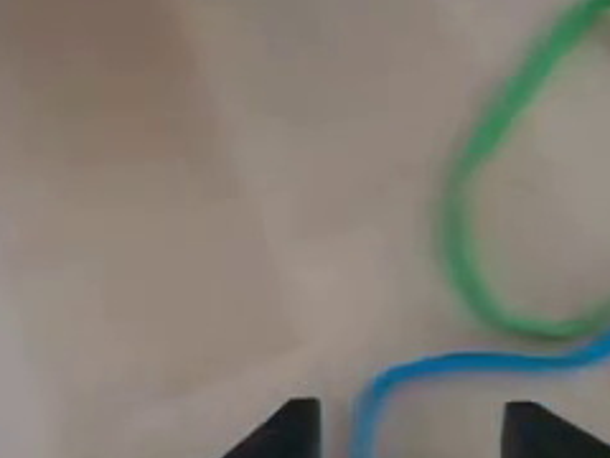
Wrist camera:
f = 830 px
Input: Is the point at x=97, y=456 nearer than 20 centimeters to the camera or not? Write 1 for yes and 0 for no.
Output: 1
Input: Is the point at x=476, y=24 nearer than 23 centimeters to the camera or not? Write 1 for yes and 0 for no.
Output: 1
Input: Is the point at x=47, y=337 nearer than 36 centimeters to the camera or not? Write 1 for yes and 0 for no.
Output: 1
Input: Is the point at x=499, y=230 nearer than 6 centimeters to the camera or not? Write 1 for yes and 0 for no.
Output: 0
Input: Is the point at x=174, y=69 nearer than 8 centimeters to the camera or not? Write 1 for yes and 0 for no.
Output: 0
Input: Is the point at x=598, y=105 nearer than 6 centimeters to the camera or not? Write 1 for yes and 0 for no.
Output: 0
